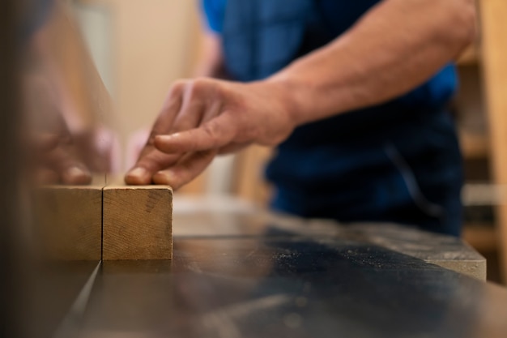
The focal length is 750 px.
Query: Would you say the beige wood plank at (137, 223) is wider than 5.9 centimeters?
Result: nope
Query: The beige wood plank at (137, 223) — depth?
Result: I'd say 49.3 centimeters.
